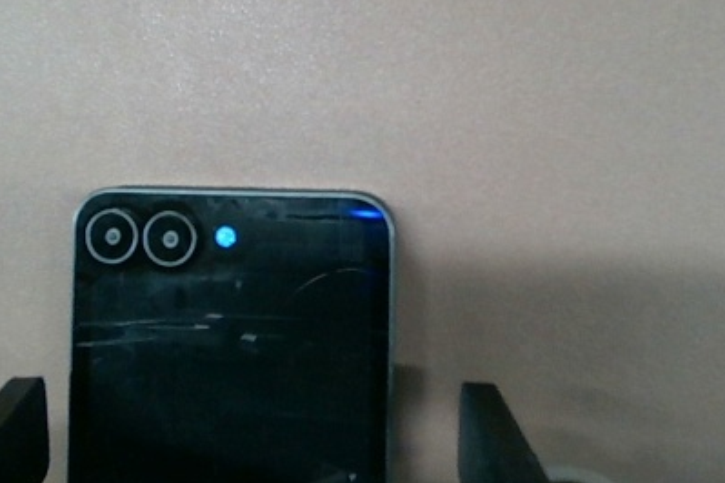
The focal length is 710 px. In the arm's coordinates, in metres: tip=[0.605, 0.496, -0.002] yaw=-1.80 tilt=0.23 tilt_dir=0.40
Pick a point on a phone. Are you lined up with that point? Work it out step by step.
Phone: at (228, 378)
Spot straight below the gripper: (259, 400)
Offset right in the image ~ -0.005 m
Offset up in the image ~ 0.008 m
Image right, in the arm's axes = (cos(yaw), sin(yaw)) = (cos(-1.80), sin(-1.80)) = (-0.227, -0.974)
Image up, in the arm's axes = (-sin(yaw), cos(yaw)) = (0.974, -0.227)
Move = offset right * image right + offset up * image up = -0.005 * (-0.227, -0.974) + 0.008 * (0.974, -0.227) = (0.009, 0.003) m
New position = tip + move = (0.605, 0.496) + (0.009, 0.003) = (0.614, 0.499) m
Distance to move = sqrt(0.009**2 + 0.003**2) = 0.009 m
Lined up (within 0.02 m)? 0.009 < 0.02, so yes
